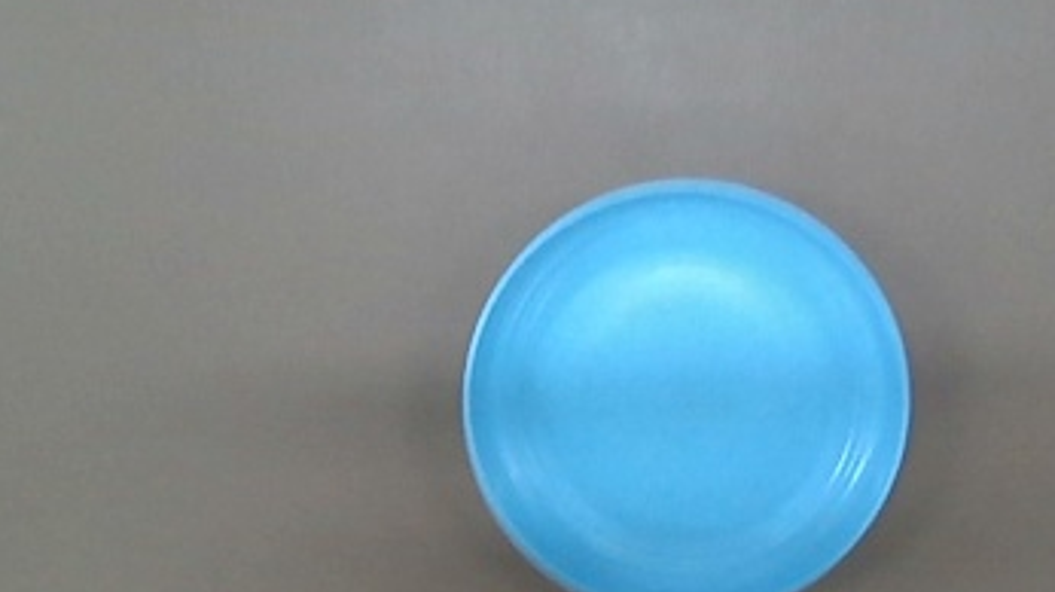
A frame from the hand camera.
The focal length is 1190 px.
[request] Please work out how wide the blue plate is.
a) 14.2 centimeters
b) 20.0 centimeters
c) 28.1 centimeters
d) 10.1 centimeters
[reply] b
